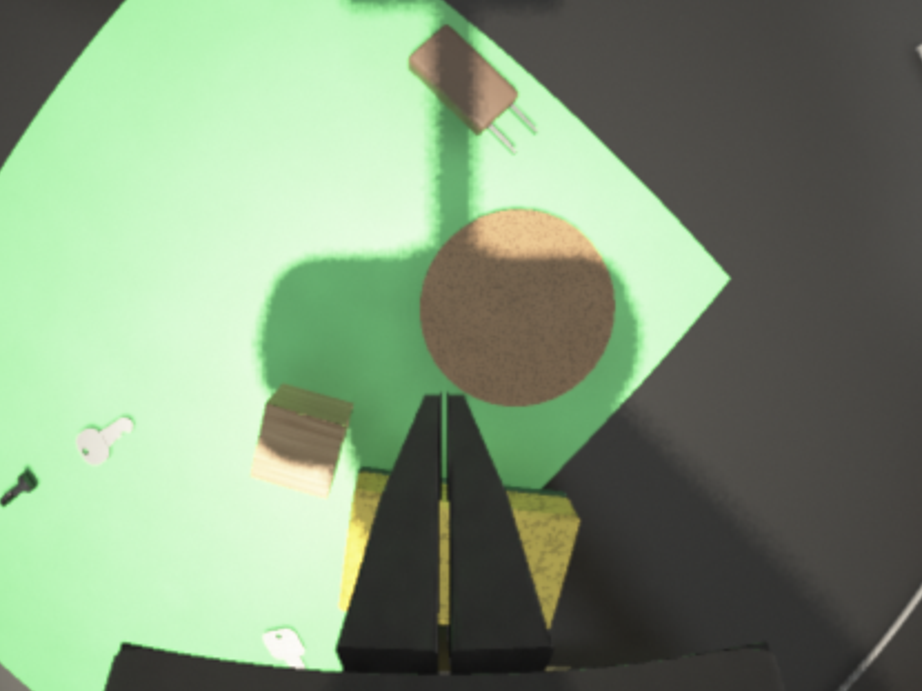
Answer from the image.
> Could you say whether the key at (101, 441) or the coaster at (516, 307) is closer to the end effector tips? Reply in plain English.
Looks like the coaster.
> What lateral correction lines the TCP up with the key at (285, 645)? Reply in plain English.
I'd say 8.2 cm to the left.
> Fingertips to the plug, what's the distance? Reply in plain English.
13.6 cm.
